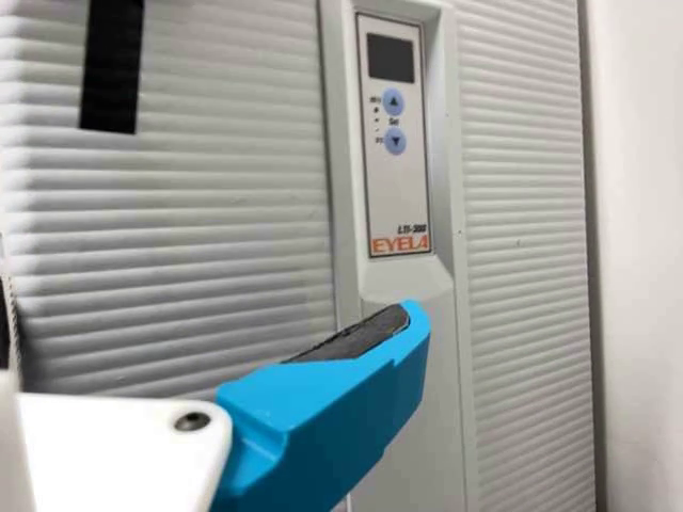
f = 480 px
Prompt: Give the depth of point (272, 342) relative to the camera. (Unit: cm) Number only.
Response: 14.1

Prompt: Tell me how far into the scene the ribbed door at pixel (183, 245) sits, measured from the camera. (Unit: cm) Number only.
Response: 13.2

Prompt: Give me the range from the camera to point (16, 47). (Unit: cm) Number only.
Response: 11.4

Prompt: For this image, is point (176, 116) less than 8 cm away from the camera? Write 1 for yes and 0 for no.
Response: 0

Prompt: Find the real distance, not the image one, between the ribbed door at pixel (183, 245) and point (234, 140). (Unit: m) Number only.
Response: 0.033

